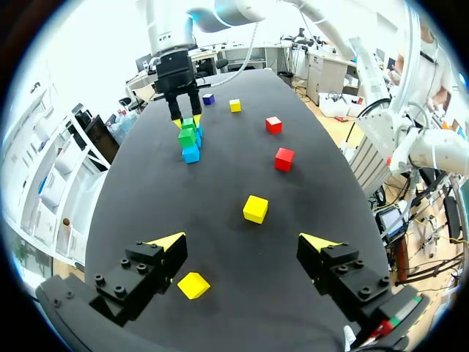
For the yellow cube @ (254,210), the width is 1.3 inches.
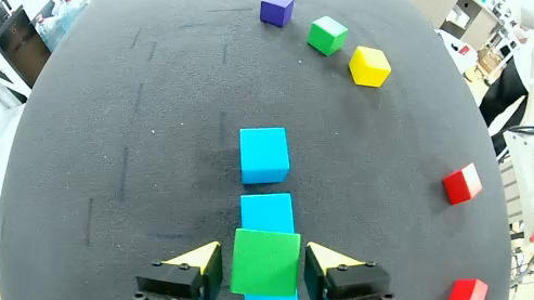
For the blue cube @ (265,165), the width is 1.2 inches.
